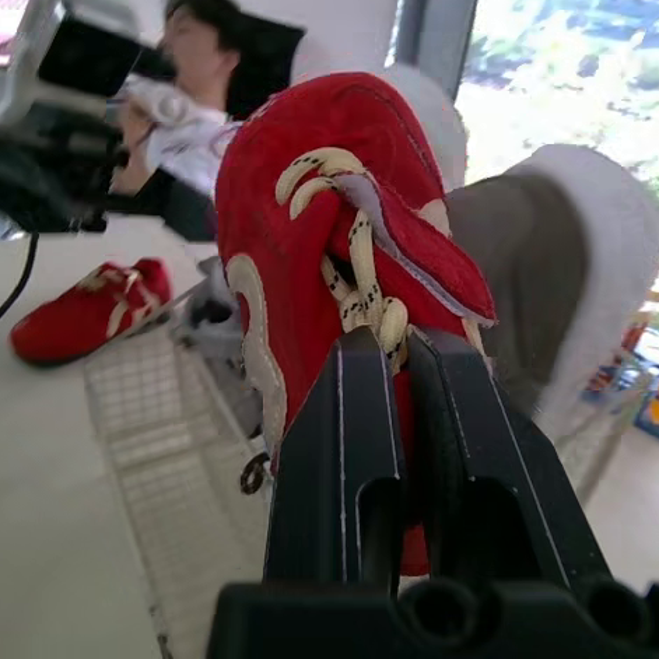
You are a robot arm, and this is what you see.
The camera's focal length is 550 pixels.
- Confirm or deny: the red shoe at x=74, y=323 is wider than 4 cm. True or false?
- True.
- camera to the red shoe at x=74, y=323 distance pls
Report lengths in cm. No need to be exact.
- 53 cm.
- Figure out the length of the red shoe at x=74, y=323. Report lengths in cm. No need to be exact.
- 17 cm.
